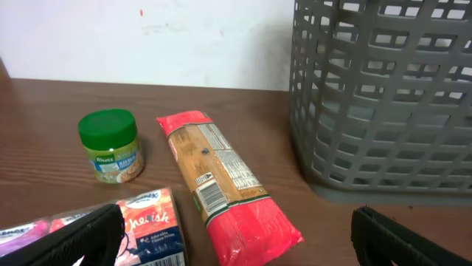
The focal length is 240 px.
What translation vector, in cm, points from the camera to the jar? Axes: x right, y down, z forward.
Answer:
(-15.9, -0.8, 29.1)
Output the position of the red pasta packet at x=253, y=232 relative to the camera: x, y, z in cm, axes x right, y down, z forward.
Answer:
(1.6, 9.9, 23.9)
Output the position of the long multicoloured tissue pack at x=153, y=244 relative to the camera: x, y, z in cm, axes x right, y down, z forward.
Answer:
(-7.2, 9.4, 20.1)
